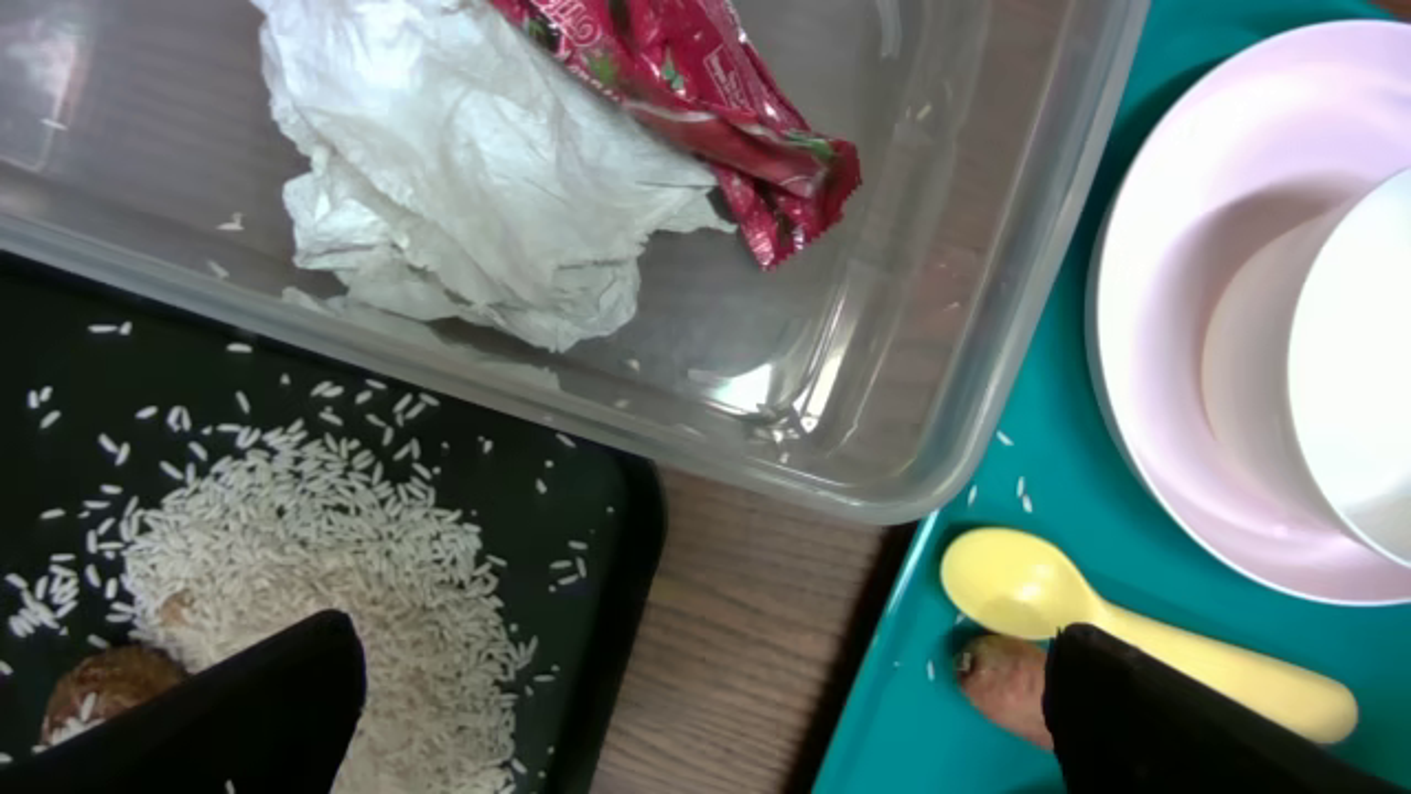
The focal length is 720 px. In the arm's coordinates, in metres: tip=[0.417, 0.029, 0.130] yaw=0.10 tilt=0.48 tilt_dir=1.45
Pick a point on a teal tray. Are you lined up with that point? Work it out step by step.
Teal tray: pixel (913, 739)
Going straight down, the gripper lands at: (658, 512)
Offset right in the image ≈ 0.084 m
Offset up in the image ≈ -0.076 m
Image right, in the arm's axes = (cos(yaw), sin(yaw)) = (cos(0.10), sin(0.10)) = (0.995, 0.100)
Image up, in the arm's axes = (-sin(yaw), cos(yaw)) = (-0.100, 0.995)
Move = offset right × image right + offset up × image up = 0.084 × (0.995, 0.100) + (-0.076) × (-0.100, 0.995) = (0.091, -0.067) m
Goal = tip + move = (0.417, 0.029) + (0.091, -0.067) = (0.508, -0.038) m
Distance to move = √(0.091² + (-0.067)²) = 0.113 m
Lined up (within 0.02 m)? 0.113 ≥ 0.02, so no
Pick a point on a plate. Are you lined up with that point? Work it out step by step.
Plate: pixel (1282, 135)
Going straight down, the gripper lands at: (658, 512)
Offset right in the image ≈ 0.202 m
Offset up in the image ≈ 0.124 m
Image right, in the arm's axes = (cos(yaw), sin(yaw)) = (cos(0.10), sin(0.10)) = (0.995, 0.100)
Image up, in the arm's axes = (-sin(yaw), cos(yaw)) = (-0.100, 0.995)
Move = offset right × image right + offset up × image up = 0.202 × (0.995, 0.100) + 0.124 × (-0.100, 0.995) = (0.189, 0.144) m
Goal = tip + move = (0.417, 0.029) + (0.189, 0.144) = (0.606, 0.173) m
Distance to move = √(0.189² + 0.144²) = 0.238 m
Lined up (within 0.02 m)? 0.238 ≥ 0.02, so no
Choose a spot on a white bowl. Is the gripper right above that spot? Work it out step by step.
White bowl: pixel (1286, 422)
Going straight down, the gripper lands at: (658, 512)
Offset right in the image ≈ 0.171 m
Offset up in the image ≈ 0.030 m
Image right, in the arm's axes = (cos(yaw), sin(yaw)) = (cos(0.10), sin(0.10)) = (0.995, 0.100)
Image up, in the arm's axes = (-sin(yaw), cos(yaw)) = (-0.100, 0.995)
Move = offset right × image right + offset up × image up = 0.171 × (0.995, 0.100) + 0.030 × (-0.100, 0.995) = (0.167, 0.047) m
Goal = tip + move = (0.417, 0.029) + (0.167, 0.047) = (0.584, 0.076) m
Distance to move = √(0.167² + 0.047²) = 0.173 m
Lined up (within 0.02 m)? 0.173 ≥ 0.02, so no
